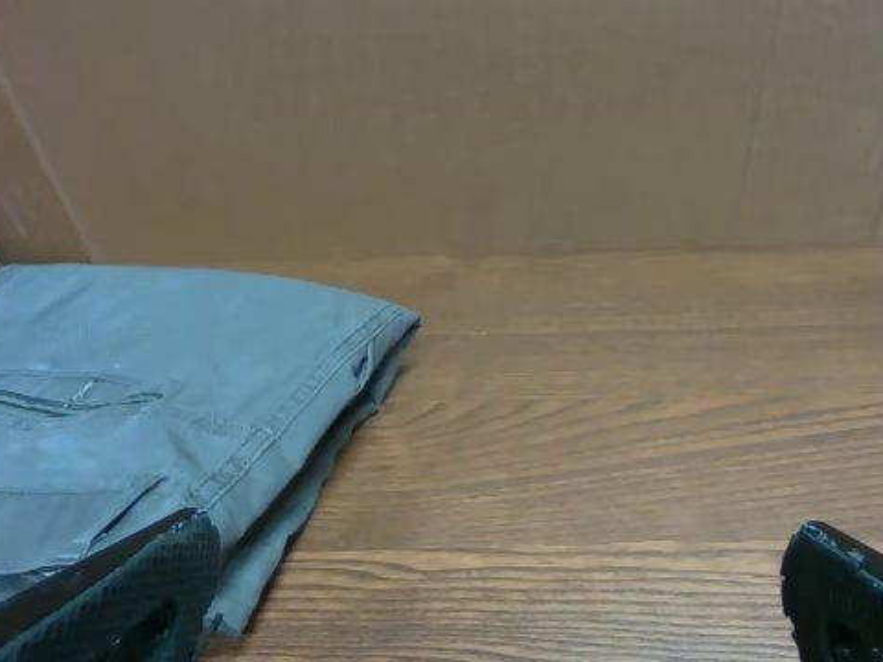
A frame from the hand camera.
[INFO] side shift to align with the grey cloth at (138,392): left by 7.6 inches
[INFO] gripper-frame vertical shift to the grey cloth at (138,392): down by 3.6 inches
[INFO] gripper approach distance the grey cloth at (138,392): 7.6 inches
